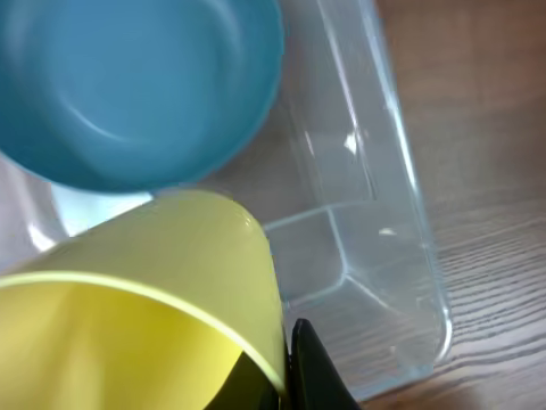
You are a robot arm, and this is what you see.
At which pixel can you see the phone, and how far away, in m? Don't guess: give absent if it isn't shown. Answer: absent
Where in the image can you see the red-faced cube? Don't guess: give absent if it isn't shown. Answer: absent
